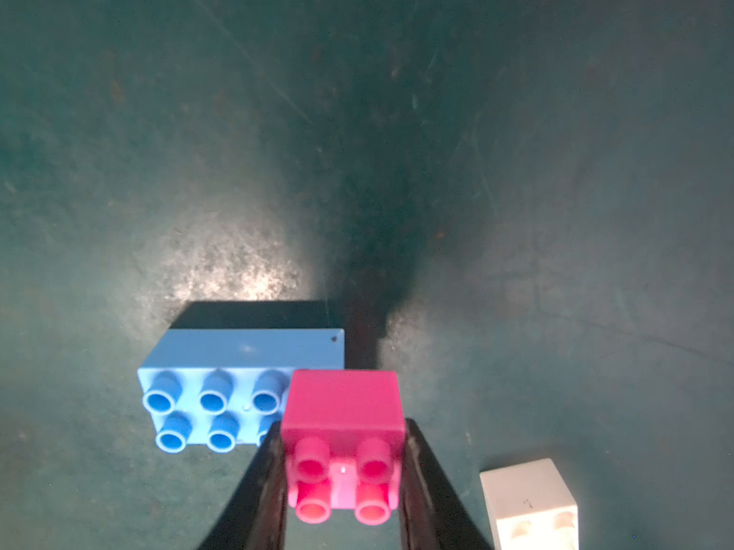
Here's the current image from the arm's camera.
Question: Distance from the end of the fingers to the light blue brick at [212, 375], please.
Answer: 4.2 cm

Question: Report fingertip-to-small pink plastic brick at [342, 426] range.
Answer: 2.0 cm

